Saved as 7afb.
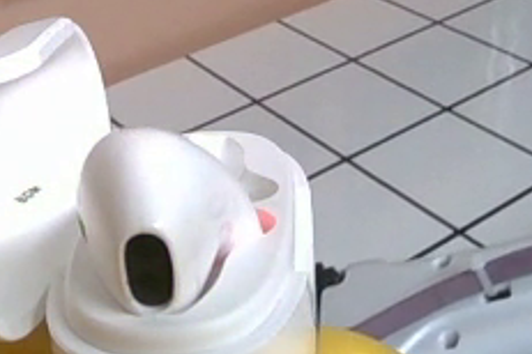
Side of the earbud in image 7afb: left.
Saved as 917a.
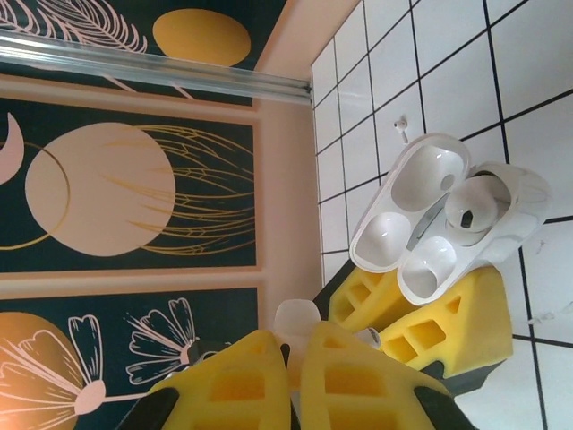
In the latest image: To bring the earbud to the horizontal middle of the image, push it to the left.
